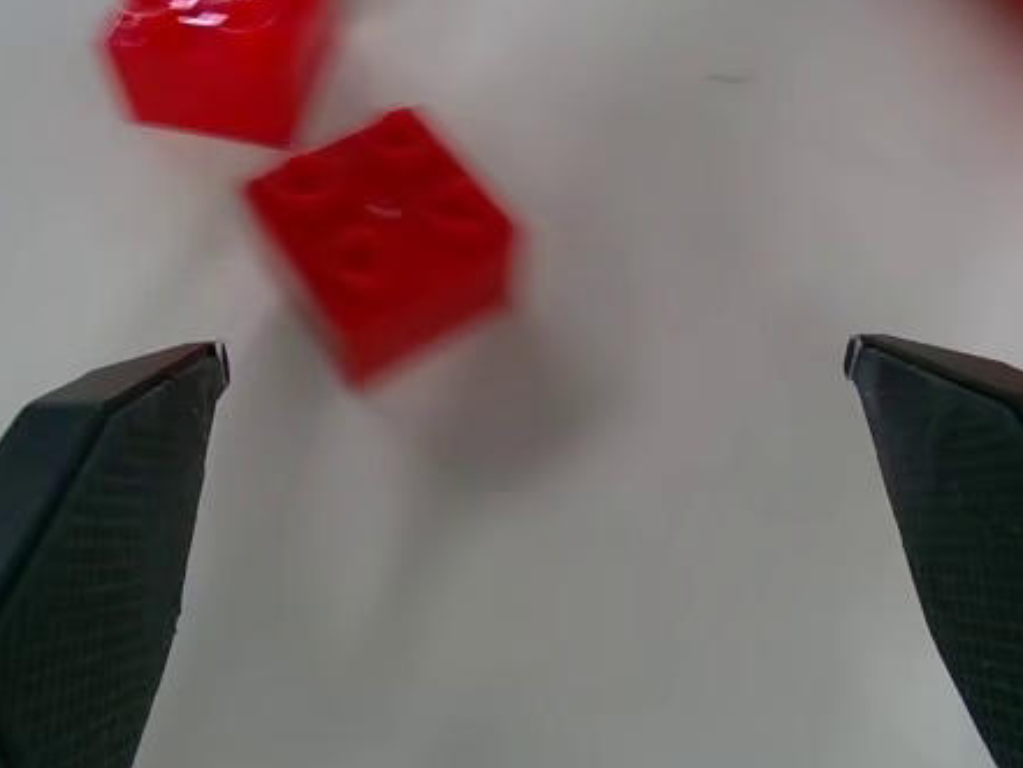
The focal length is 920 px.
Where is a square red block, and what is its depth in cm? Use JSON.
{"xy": [397, 247], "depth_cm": 14.0}
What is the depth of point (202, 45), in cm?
15.1
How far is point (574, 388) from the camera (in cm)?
15.1
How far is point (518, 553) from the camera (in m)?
0.137
